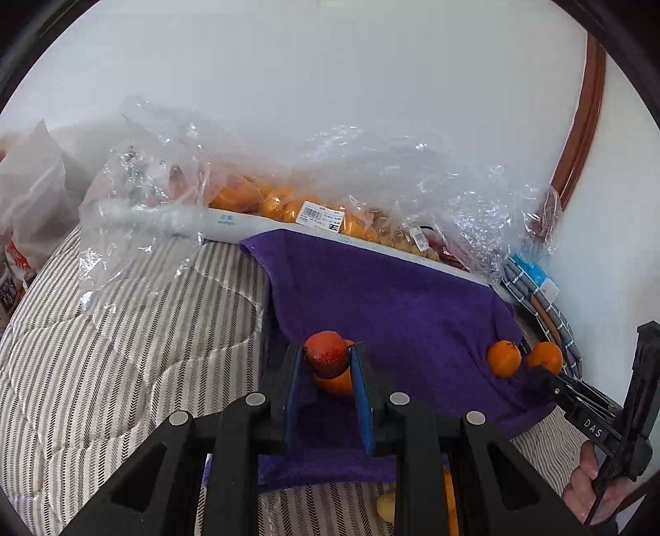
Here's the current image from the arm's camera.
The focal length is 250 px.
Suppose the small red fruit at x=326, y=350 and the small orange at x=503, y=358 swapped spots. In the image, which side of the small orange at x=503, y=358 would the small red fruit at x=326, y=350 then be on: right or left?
right
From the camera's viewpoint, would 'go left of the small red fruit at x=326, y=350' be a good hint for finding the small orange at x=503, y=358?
no
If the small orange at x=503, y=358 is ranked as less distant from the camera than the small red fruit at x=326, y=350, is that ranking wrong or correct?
wrong
